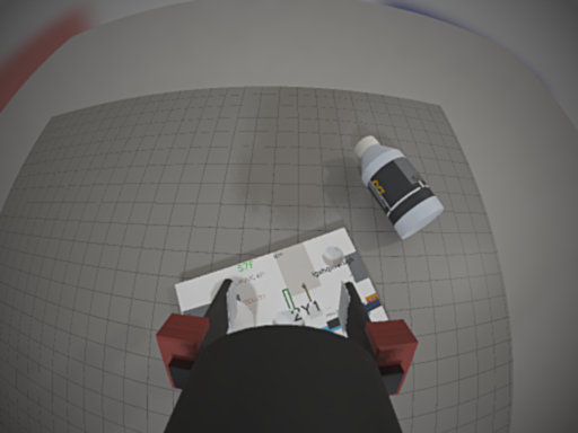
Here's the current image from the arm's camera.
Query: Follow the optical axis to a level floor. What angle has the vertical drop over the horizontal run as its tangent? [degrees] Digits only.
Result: 63
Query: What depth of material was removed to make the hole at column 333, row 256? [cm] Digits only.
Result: 0.9
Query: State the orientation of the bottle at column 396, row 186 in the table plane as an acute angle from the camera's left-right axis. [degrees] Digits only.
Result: 65
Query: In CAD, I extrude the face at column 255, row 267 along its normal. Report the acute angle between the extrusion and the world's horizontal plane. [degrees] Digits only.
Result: 90
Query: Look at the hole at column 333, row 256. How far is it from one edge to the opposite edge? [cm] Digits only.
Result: 2.2
